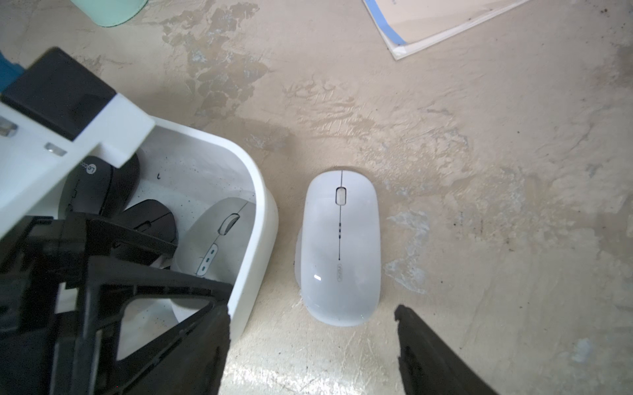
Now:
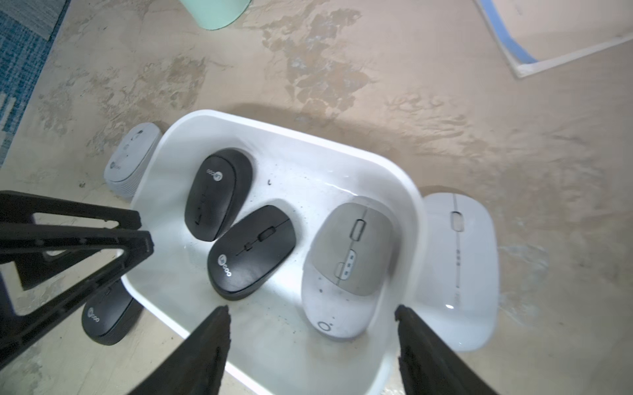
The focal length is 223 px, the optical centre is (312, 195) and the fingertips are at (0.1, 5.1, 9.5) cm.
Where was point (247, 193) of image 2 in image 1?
[134, 188]
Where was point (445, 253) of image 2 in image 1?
[331, 228]
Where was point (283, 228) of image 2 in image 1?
[159, 223]
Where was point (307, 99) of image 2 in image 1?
[208, 92]
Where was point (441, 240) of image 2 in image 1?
[328, 215]
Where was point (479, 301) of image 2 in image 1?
[361, 270]
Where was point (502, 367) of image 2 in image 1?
[395, 335]
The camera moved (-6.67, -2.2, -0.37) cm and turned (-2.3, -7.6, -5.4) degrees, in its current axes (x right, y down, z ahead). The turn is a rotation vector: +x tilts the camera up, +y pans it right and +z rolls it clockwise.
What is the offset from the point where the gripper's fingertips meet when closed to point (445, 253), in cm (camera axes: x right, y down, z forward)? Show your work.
Match in image 1: (331, 228)
Lens distortion: small
With the camera's turn undone = (331, 228) rotated by (2.3, 7.6, 5.4) degrees = (358, 223)
Shift in x = 358 - 445 = -87 px
Pixels from centre = 358 - 312 = 46 px
Depth = (focal length * move right - pixels from centre * move ahead) / shift = (223 * (-6.67) - 46 * (-0.37)) / (-87) = (-1487.41 - (-17.02)) / (-87) = -1470.39 / (-87) = 16.9 cm
Right of the camera: about 10.1 cm
Down from the camera: about 4.1 cm
Offset = (right, down, depth) - fingertips = (10.1, 4.1, 16.9) - (0.1, 5.1, 9.5) = (10.0, -1.0, 7.4) cm
Between the fingers? no
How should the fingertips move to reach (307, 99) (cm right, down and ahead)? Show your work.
Match in image 1: (208, 92)
Lens distortion: small
With the camera's turn undone = (208, 92) rotated by (2.3, 7.6, 5.4) degrees = (250, 78)
Shift in x = 250 - 307 = -57 px
Pixels from centre = 250 - 312 = -62 px
Depth = (focal length * move right - pixels from centre * move ahead) / shift = (223 * (-6.67) - (-62) * (-0.37)) / (-57) = (-1487.41 - 22.94) / (-57) = -1510.35 / (-57) = 26.5 cm
Right of the camera: about -0.6 cm
Down from the camera: about -10.7 cm
Offset = (right, down, depth) - fingertips = (-0.6, -10.7, 26.5) - (0.1, 5.1, 9.5) = (-0.7, -15.8, 17.0) cm
Between the fingers? no
